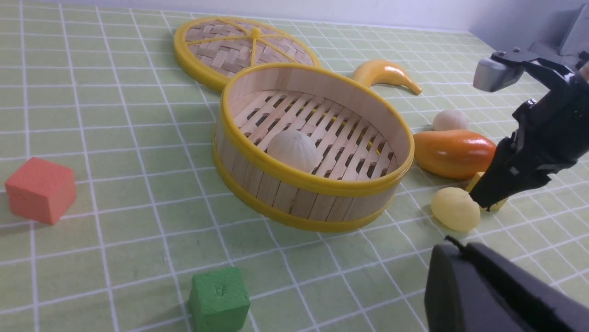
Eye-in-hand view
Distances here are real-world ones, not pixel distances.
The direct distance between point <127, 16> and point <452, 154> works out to 499 mm.
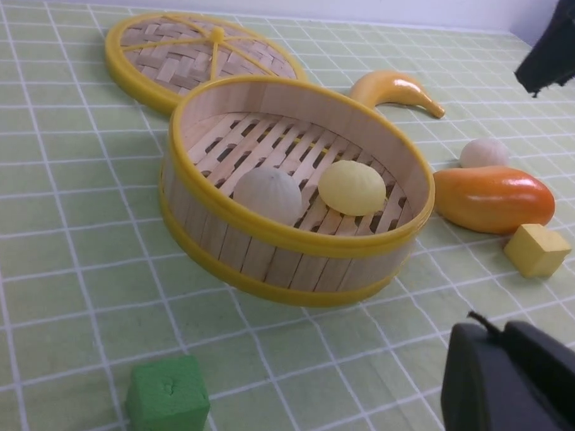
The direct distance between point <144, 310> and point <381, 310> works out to 176 mm.
